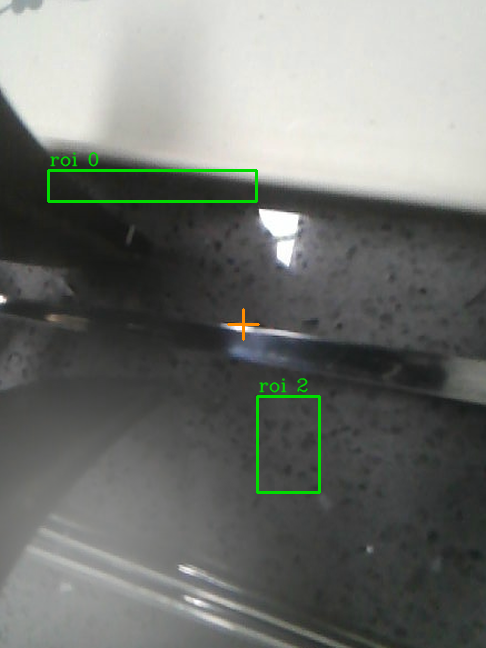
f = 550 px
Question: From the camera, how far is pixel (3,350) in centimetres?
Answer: Estimated at 13.5cm.

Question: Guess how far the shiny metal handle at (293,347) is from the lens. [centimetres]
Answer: I'd estimate 11.5cm.

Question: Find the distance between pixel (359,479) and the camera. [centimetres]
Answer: The camera is 11.2cm from pixel (359,479).

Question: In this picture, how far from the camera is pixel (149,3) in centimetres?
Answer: I'd estimate 12.4cm.

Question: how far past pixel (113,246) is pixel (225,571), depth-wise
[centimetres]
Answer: 2.4cm more distance.

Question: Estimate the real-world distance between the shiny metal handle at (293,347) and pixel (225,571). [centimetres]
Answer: approx 5.1cm

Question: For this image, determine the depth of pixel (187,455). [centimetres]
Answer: Around 12.2cm.

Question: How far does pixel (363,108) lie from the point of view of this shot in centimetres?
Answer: About 11.0cm.

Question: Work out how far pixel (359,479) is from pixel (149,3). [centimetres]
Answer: Around 11.4cm, point to point.

